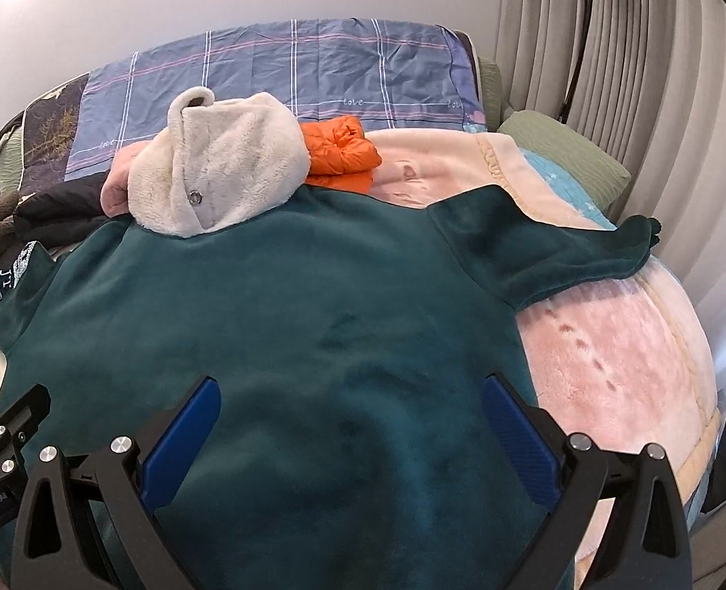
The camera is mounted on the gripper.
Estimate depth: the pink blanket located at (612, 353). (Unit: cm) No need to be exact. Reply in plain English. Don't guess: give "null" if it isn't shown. That's 21 cm.
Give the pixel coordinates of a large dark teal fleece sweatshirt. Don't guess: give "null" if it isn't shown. (276, 323)
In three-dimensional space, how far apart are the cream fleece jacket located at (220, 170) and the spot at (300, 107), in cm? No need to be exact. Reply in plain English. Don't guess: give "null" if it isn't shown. I'd say 69 cm.
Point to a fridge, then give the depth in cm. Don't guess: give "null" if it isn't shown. null
